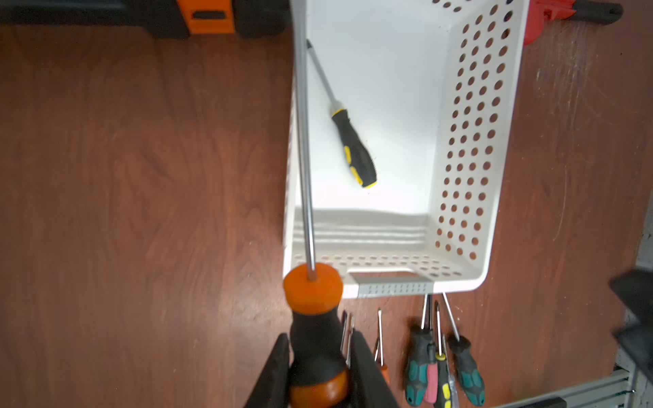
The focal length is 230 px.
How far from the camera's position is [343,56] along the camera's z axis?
0.251m

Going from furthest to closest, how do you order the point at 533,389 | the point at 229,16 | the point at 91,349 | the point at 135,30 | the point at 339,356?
the point at 533,389 > the point at 91,349 > the point at 135,30 > the point at 229,16 > the point at 339,356

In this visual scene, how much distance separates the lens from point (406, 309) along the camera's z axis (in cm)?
32.0

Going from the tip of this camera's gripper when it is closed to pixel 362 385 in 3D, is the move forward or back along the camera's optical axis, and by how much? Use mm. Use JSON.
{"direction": "back", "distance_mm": 29}

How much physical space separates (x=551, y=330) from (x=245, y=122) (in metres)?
0.596

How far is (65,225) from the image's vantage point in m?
0.206

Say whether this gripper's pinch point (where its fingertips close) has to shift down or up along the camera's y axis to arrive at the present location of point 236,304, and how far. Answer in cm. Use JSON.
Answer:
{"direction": "down", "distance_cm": 4.9}

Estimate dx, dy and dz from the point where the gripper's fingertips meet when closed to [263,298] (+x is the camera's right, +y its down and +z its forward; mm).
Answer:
(-66, 46, 169)

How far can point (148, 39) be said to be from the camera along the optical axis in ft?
0.678

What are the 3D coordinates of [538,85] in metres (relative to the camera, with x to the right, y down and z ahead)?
(0.317, -0.168, 0.335)

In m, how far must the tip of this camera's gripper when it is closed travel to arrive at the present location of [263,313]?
0.194

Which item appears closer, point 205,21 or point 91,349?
point 205,21

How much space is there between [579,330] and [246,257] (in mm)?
621

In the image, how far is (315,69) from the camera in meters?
0.245

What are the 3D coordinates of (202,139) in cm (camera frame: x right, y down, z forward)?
(-11.9, -6.4, 22.8)

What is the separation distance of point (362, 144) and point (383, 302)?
196 mm

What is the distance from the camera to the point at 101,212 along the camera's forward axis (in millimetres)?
212

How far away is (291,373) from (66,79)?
28.5 cm

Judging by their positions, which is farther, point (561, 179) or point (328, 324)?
point (561, 179)

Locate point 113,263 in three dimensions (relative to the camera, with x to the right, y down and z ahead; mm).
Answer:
(-201, 49, 220)

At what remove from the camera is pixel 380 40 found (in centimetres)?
26.0

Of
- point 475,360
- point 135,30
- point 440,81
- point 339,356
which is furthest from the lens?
point 475,360

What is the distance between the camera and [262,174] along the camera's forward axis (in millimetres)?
246

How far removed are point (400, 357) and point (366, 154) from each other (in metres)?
0.273

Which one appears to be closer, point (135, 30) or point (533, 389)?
point (135, 30)

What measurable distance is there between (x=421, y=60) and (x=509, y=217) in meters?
0.256

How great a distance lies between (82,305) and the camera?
0.217 m
